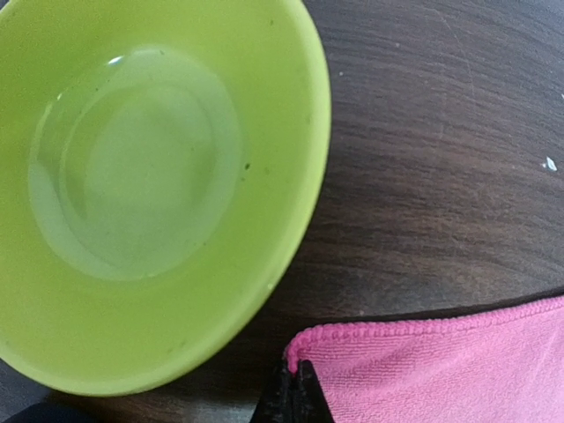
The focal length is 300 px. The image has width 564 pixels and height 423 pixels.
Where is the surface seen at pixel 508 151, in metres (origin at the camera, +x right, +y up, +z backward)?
(0.095, 0.030, -0.102)

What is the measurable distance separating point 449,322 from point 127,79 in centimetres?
14.8

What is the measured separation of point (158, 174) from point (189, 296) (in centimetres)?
4.6

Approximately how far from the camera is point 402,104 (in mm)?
100

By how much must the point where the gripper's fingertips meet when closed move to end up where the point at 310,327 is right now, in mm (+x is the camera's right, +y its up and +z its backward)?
(6, 16, -4)

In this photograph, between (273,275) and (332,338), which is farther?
(332,338)

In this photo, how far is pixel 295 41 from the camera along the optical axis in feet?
0.161

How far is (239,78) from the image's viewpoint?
78 mm

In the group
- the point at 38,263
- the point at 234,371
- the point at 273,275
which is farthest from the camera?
the point at 234,371

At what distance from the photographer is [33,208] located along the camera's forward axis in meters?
0.075

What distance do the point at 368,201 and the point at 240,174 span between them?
0.044m

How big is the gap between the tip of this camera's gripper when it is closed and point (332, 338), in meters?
0.019

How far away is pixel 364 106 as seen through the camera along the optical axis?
10.0 centimetres

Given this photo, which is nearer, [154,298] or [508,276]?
[154,298]

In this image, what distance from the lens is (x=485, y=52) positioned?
0.337 feet

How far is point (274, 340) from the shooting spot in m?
0.097

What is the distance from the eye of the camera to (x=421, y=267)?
0.325ft

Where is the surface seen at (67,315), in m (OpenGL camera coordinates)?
(-0.059, -0.025, -0.061)

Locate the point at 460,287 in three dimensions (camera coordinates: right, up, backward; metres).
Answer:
(0.066, -0.026, -0.100)

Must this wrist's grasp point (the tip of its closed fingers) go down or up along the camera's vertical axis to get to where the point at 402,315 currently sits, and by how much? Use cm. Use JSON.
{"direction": "up", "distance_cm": 1.9}

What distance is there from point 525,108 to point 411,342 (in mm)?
119

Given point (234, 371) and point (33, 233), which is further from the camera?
point (234, 371)

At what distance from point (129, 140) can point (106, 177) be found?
0.049ft

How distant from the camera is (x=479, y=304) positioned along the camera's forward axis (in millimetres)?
100

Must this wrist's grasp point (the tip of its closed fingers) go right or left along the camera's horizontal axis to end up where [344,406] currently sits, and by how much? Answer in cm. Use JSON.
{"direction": "right", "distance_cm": 2.0}

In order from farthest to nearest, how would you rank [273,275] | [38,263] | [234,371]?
1. [234,371]
2. [38,263]
3. [273,275]

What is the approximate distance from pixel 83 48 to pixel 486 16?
0.181 metres
